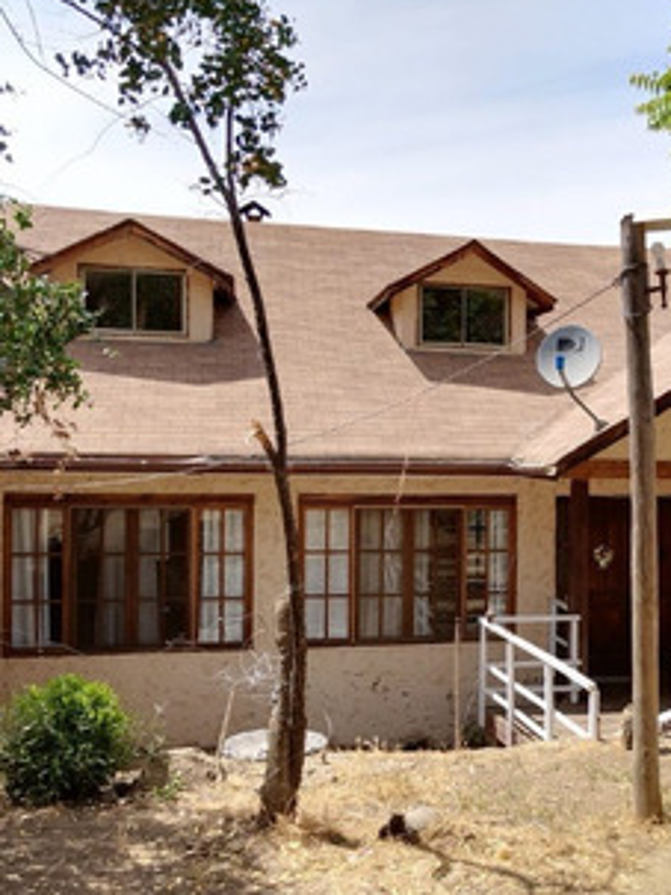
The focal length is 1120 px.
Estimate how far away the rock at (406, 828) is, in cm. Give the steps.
Edge pixels: (380, 826), (432, 826)
True size ≈ 33.4 cm
Apparent size = 432 - 380 = 52 px
Distance from the camera = focal length * true size / apparent size = 1120 * 33.4 / 52 = 719.4 cm
